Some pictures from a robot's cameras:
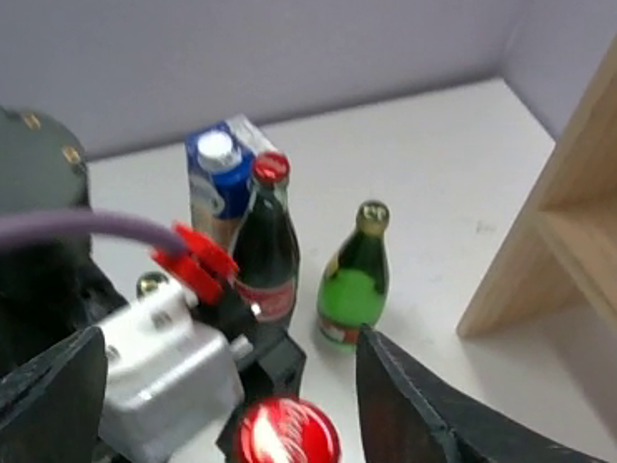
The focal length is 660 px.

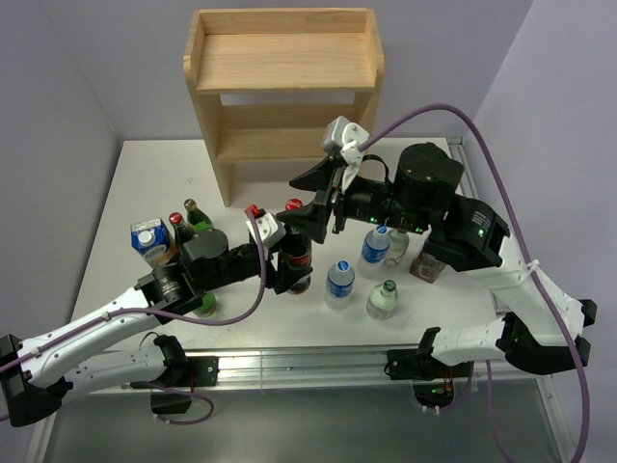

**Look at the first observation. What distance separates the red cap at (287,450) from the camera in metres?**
0.160

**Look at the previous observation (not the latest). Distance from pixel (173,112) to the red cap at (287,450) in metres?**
0.732

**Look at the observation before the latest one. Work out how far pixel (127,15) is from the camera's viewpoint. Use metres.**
0.713

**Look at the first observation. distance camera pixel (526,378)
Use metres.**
0.699

